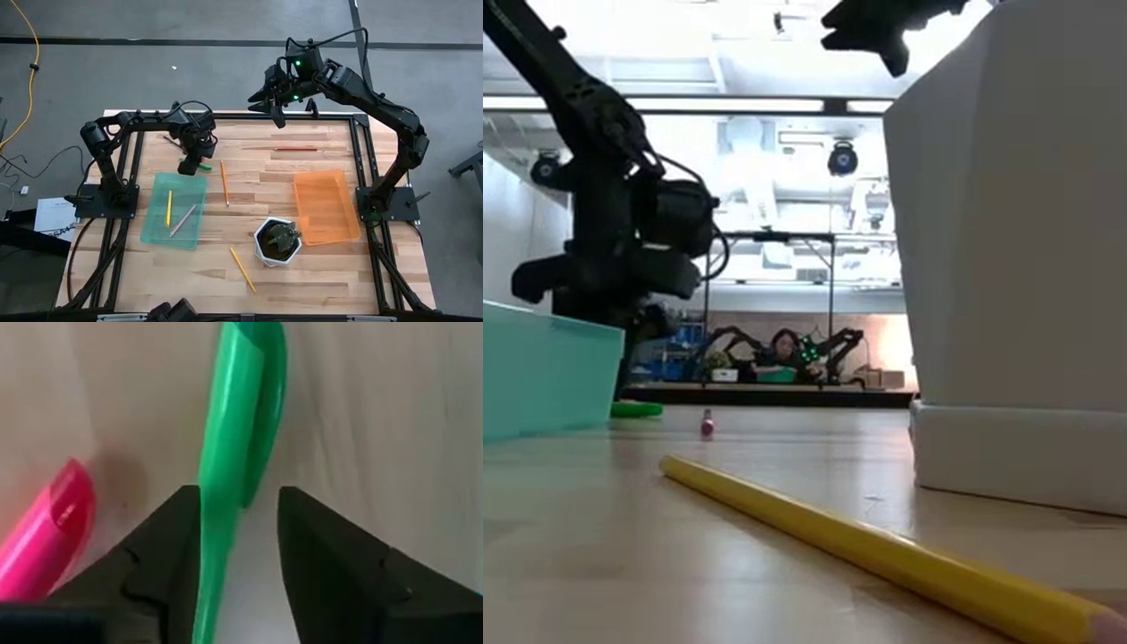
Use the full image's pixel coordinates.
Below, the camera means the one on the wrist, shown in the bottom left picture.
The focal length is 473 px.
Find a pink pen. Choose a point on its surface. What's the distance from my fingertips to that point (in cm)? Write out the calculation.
Where the fingertips would meet: at (247, 510), depth ≈ 11.0 cm
Pink pen: at (34, 541), depth ≈ 10.9 cm
Ahead = object depth - fingertip depth = 10.9 - 11.0 = -0.1 cm
Right of the fingertips ≈ -5.0 cm
Down from the fingertips ≈ 0.7 cm
Total distance = sqrt(ahead^2 + right^2 + down^2) = sqrt((-0.1)^2 + (-5.0)^2 + 0.7^2) = 5.0 cm
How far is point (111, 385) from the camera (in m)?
0.113
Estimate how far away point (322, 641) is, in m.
0.079
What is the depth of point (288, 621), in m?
0.132
